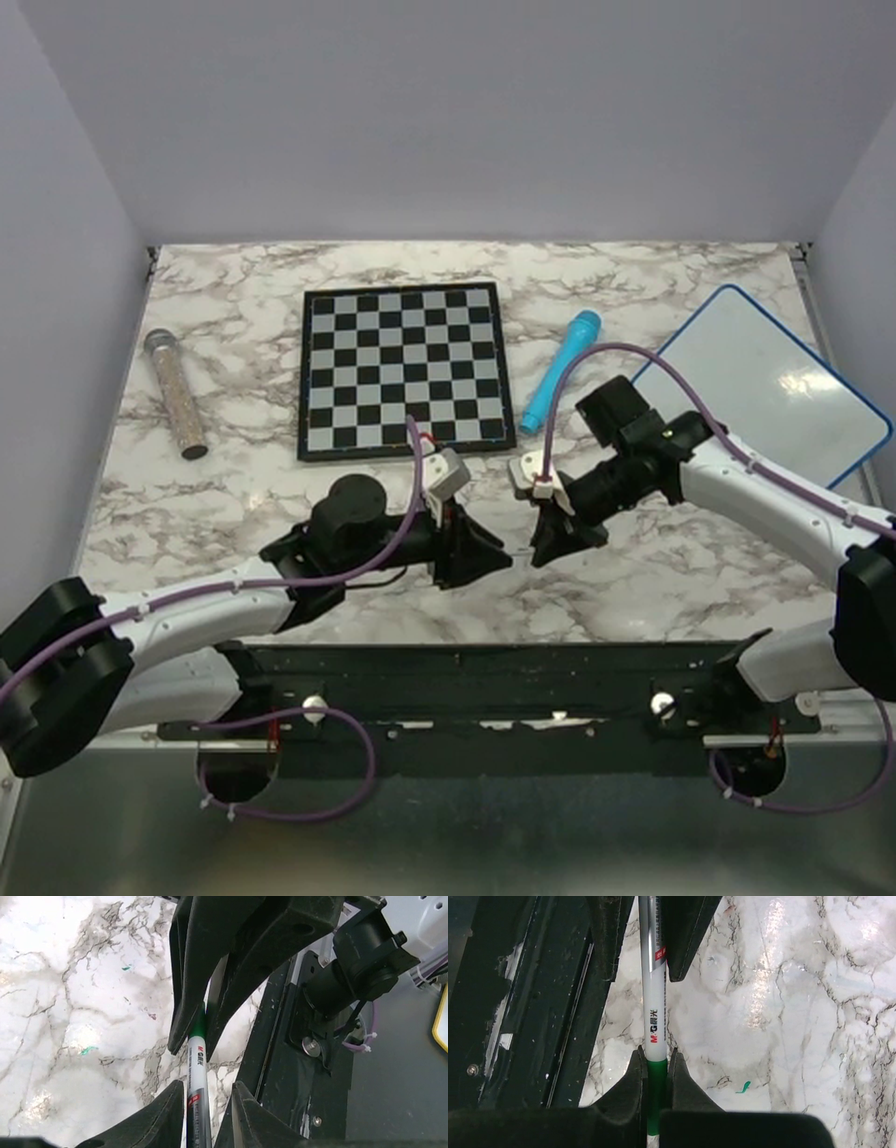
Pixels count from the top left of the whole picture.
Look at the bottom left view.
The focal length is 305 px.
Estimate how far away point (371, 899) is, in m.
0.12
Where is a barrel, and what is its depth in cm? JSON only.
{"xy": [197, 1124], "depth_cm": 13.1}
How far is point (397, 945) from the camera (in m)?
0.31
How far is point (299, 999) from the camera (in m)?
0.43
